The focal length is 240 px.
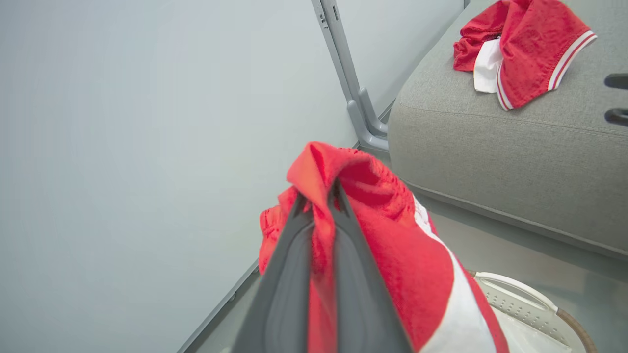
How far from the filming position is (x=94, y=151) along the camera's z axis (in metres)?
0.351

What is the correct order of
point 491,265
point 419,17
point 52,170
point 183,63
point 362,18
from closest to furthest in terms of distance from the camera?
point 52,170 < point 183,63 < point 491,265 < point 362,18 < point 419,17

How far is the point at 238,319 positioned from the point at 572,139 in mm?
769

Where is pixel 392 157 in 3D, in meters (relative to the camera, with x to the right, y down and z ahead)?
(0.191, -0.029, 0.582)

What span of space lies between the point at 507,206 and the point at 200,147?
1.942 feet

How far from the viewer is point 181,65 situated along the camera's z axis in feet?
1.334

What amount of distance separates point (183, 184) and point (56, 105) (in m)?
0.215

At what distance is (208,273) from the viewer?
54.9cm

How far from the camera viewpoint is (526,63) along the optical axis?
33.6cm

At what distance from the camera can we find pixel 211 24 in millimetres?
421

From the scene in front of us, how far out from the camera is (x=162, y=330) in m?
0.502

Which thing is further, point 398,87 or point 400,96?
point 398,87

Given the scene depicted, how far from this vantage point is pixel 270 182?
1.996 feet

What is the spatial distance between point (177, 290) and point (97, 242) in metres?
0.196

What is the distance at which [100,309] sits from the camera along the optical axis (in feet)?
1.341

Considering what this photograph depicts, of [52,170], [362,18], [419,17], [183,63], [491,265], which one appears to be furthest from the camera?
[419,17]

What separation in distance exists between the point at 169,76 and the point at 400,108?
1.445 ft

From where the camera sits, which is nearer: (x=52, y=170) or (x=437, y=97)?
(x=52, y=170)

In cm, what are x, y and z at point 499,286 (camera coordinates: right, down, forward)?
(30.4, 19.1, 37.8)

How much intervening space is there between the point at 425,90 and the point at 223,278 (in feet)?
2.042

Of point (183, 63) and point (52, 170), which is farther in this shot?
point (183, 63)

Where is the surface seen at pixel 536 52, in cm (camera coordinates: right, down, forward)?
(33.0, -17.2, 33.7)

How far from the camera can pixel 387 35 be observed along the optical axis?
77.5cm
